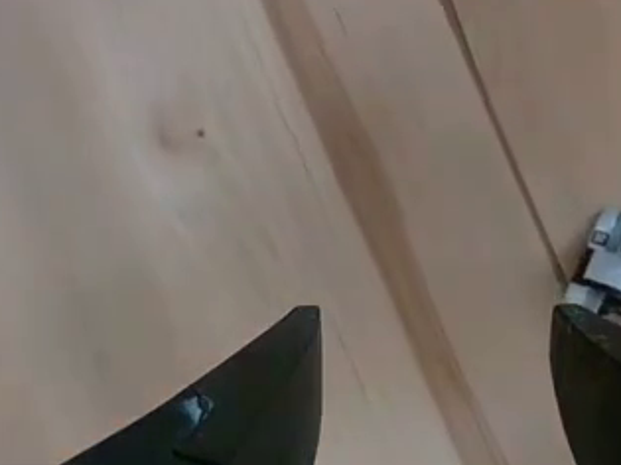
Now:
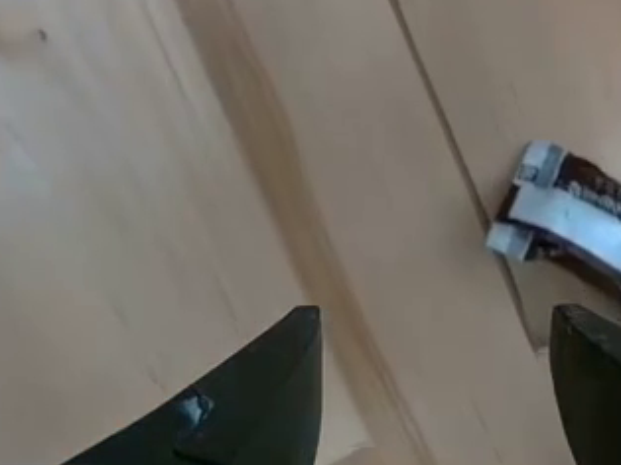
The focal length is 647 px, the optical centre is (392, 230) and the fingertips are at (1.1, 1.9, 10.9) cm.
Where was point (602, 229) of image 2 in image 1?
out of view
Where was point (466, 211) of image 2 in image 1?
[546, 272]
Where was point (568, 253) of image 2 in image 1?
out of view
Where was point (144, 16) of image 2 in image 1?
[278, 110]
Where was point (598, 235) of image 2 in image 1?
out of view
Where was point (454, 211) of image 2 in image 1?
[536, 272]
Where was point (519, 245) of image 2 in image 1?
[593, 302]
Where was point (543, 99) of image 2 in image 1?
[613, 172]
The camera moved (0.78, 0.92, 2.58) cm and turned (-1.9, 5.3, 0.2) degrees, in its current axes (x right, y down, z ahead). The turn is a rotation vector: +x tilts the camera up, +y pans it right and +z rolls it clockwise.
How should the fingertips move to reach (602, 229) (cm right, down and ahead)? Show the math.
Match in image 1: out of view, so can't triangulate
Depth ≈ 14.5 cm
Right of the camera = (x - centre x) * depth / focal length = (602 - 392) * 14.5 / 647 = 4.7 cm
Down from the camera = (y - centre y) * depth / focal length = (229 - 230) * 14.5 / 647 = 0.0 cm
From the fingertips = (right, down, depth) - fingertips = (4.7, 0.0, 14.5) - (1.1, 1.9, 10.9) = (3.6, -1.9, 3.6) cm
Would closing now pinch that exact spot? no
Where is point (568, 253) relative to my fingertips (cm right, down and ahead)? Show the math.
Match in image 1: out of view, so can't triangulate
Depth ≈ 14.4 cm
Right of the camera = (x - centre x) * depth / focal length = (568 - 392) * 14.4 / 647 = 3.9 cm
Down from the camera = (y - centre y) * depth / focal length = (253 - 230) * 14.4 / 647 = 0.5 cm
From the fingertips = (right, down, depth) - fingertips = (3.9, 0.5, 14.4) - (1.1, 1.9, 10.9) = (2.8, -1.4, 3.5) cm
Would closing now pinch that exact spot? no
